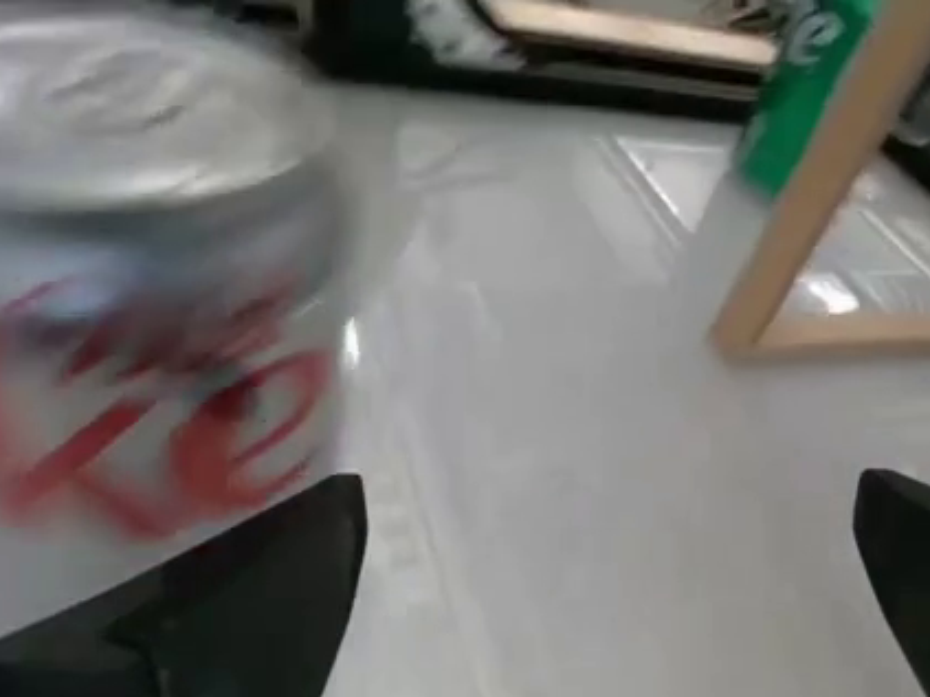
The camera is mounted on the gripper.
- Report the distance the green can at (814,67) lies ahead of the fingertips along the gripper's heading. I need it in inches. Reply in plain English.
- 11.7 inches or so.
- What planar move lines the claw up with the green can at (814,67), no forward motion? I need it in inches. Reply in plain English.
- Move the gripper 4.9 inches right and 3.3 inches up.
